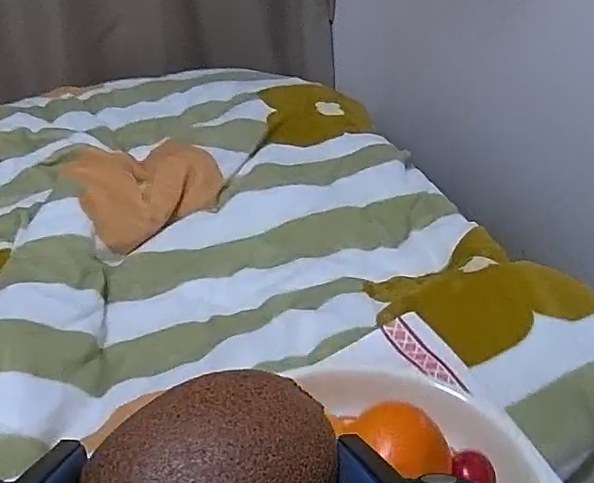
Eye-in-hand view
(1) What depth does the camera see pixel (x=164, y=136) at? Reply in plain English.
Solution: The distance from the camera to pixel (x=164, y=136) is 1.025 meters.
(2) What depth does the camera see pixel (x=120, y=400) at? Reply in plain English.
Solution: The distance from the camera to pixel (x=120, y=400) is 0.611 meters.
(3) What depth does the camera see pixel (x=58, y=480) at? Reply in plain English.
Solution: The distance from the camera to pixel (x=58, y=480) is 0.116 meters.
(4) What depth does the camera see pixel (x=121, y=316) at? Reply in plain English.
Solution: The distance from the camera to pixel (x=121, y=316) is 0.732 meters.
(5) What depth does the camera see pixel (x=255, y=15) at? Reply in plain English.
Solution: The distance from the camera to pixel (x=255, y=15) is 1.438 meters.
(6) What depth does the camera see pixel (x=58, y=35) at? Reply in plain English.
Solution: The distance from the camera to pixel (x=58, y=35) is 1.246 meters.
